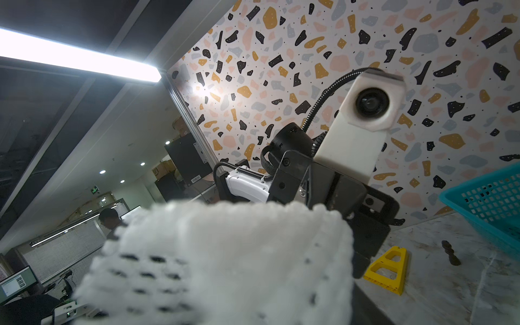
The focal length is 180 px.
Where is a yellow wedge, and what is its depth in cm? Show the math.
Pixel: (386, 267)
Opposite edges: (381, 287), (400, 247)
Size in pixels = sqrt((400 - 381)**2 + (287 - 247)**2) = 44 px
Physical size ~ 12.2 cm
Depth = focal length * physical size / size in pixels = 180 * 12.2 / 44 = 49.9 cm
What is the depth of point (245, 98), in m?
0.74
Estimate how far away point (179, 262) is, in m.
0.06
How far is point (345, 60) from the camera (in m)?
0.61
